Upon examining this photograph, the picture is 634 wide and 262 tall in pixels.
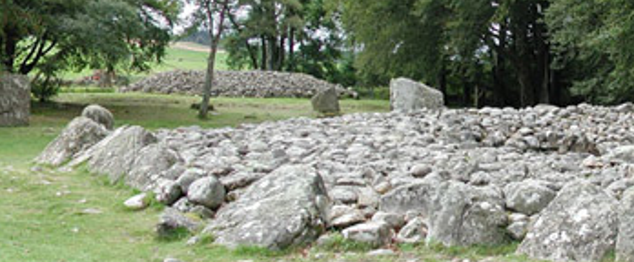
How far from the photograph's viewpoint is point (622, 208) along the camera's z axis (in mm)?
7366

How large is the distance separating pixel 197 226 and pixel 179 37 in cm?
2529

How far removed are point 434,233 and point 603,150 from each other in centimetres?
914

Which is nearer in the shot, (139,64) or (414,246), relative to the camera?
(414,246)

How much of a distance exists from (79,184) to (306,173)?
4.58m

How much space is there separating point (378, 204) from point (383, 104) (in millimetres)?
36377

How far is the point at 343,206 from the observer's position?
9.03 meters

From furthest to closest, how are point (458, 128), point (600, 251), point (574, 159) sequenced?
1. point (458, 128)
2. point (574, 159)
3. point (600, 251)

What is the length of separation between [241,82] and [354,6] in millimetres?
18178

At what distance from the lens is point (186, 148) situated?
14.1 m

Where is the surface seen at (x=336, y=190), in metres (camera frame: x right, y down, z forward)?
(0.20, 0.71, 9.65)

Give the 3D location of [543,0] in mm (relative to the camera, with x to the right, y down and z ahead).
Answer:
(8983, -5285, 33884)

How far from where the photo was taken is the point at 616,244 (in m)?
7.16

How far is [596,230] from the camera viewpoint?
7340mm

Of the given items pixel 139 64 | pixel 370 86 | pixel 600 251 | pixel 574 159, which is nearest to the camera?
pixel 600 251

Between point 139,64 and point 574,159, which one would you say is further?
point 139,64

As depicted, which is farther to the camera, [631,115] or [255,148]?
[631,115]

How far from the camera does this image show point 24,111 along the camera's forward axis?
2411cm

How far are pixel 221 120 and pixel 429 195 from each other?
70.1ft

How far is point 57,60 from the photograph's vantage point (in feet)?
108

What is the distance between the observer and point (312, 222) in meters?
8.31

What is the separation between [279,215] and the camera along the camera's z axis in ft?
27.3

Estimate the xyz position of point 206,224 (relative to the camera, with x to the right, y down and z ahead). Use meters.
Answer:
(-1.27, 1.07, 8.96)
